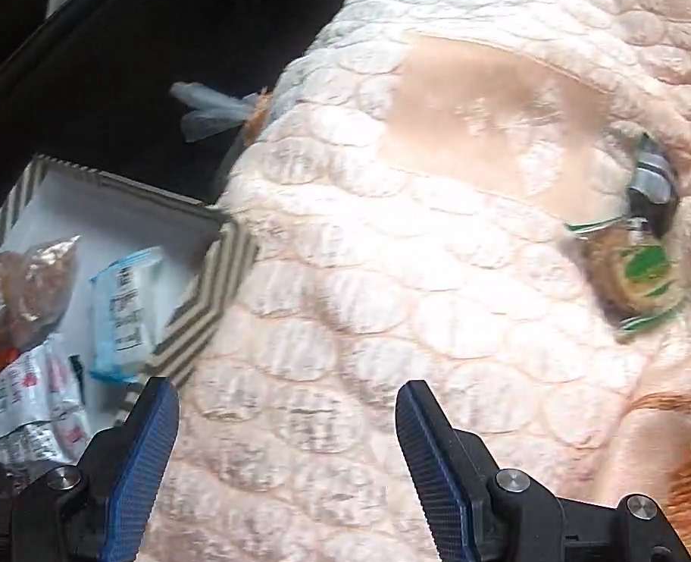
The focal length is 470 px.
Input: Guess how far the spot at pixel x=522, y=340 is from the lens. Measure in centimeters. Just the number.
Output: 20
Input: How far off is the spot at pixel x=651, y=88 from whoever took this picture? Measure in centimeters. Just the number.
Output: 25
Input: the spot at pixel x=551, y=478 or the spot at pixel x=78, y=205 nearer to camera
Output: spot at pixel x=551, y=478
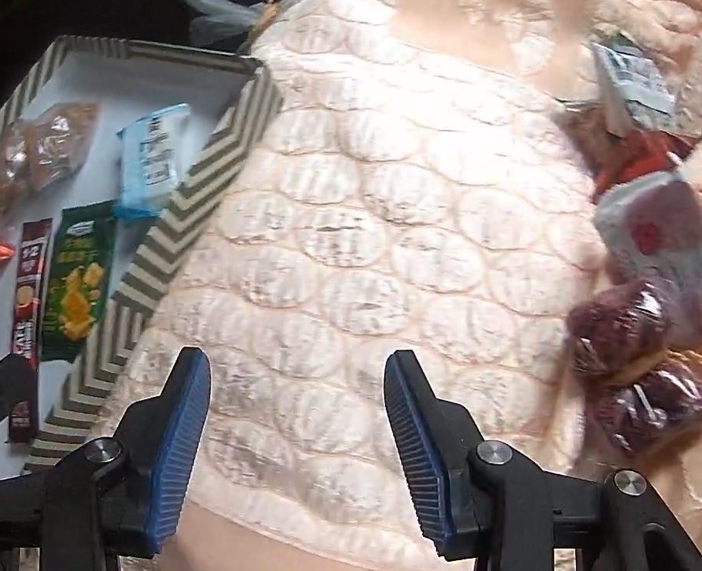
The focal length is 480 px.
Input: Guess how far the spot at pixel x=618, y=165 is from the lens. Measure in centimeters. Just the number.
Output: 22
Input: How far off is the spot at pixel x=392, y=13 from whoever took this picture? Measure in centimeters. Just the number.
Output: 28
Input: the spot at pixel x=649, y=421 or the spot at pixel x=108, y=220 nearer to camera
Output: spot at pixel x=649, y=421
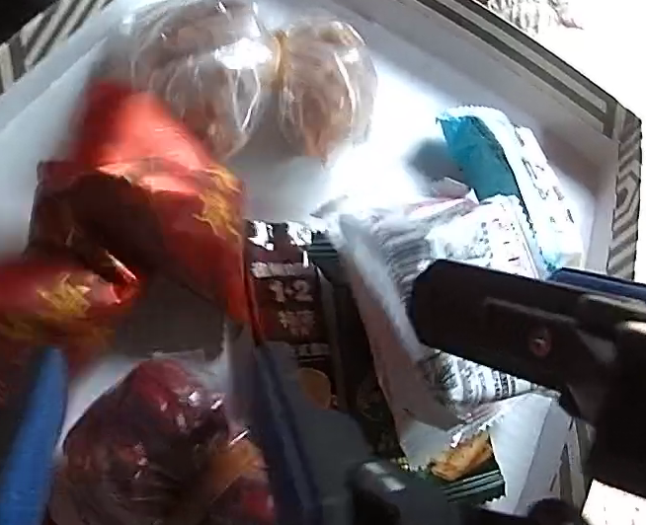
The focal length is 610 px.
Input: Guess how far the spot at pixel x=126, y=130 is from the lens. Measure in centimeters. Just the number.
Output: 15
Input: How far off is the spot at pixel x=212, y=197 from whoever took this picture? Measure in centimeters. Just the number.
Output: 15
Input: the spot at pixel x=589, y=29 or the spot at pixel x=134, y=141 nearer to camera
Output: spot at pixel x=134, y=141
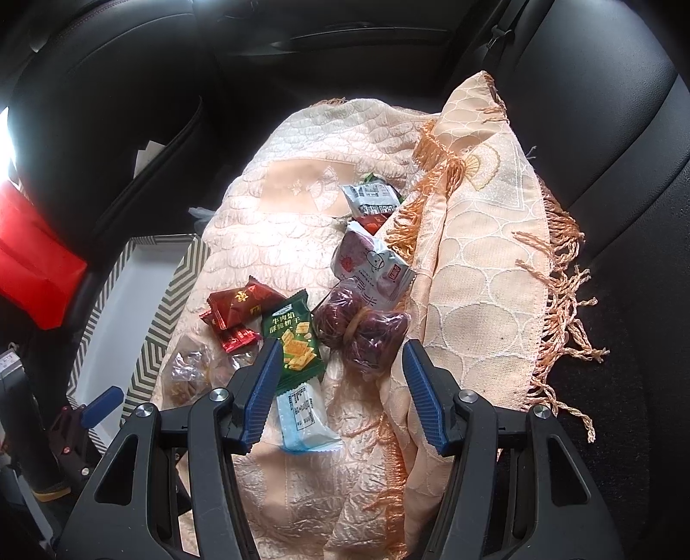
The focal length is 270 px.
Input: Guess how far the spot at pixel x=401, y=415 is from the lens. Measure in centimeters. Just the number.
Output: 15
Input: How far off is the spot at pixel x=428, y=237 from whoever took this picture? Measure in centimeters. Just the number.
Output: 20
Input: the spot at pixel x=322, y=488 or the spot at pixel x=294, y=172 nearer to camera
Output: spot at pixel x=322, y=488
